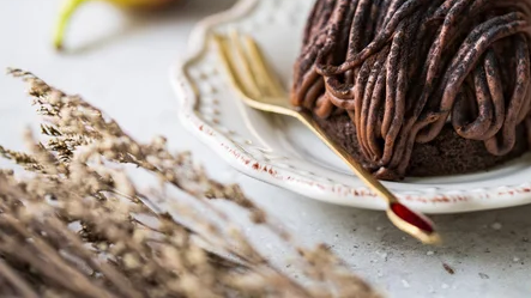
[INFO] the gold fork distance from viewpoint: 18.7 in
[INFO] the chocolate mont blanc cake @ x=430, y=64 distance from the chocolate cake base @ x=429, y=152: 1.1 in
